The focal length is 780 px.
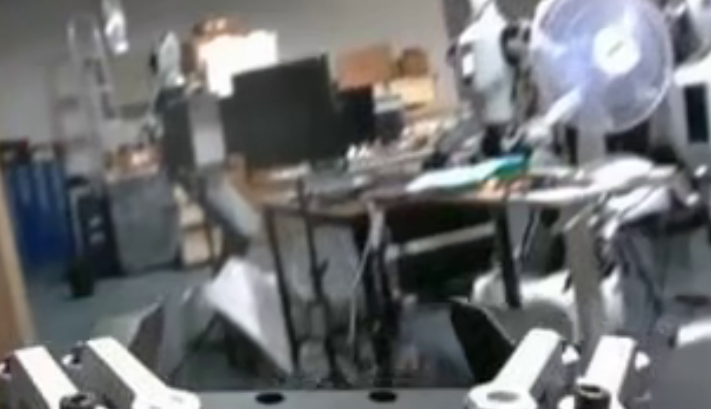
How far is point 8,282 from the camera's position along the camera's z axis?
3.185ft

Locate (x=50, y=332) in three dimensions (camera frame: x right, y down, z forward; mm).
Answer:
(-1846, 767, 4604)

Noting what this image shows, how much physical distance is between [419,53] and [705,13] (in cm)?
465.0

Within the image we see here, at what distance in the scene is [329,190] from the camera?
9.388ft

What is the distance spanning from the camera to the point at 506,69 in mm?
2966

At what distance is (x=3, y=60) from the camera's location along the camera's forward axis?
6.698m

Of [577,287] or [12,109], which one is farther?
[12,109]

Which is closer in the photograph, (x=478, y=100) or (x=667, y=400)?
(x=667, y=400)

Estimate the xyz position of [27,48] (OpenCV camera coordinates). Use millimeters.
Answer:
(-2984, -1408, 6689)

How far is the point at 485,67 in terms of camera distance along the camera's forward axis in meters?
2.961

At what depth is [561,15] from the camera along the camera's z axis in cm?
180.6

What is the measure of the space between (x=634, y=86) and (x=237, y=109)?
112.6 cm

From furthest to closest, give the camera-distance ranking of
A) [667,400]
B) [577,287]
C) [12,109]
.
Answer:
[12,109] → [577,287] → [667,400]

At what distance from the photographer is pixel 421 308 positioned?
3.901 metres

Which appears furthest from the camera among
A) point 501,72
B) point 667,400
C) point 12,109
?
point 12,109

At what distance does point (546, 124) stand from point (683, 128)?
680 millimetres

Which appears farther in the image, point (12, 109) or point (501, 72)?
point (12, 109)

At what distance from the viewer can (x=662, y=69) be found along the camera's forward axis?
178.8 cm

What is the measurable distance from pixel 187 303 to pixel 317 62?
2.126 meters

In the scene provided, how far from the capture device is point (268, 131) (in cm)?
233.9

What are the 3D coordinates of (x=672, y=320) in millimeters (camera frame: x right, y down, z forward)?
(1199, 432, 3142)

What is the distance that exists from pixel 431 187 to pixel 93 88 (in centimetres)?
545.9

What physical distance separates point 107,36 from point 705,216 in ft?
19.669
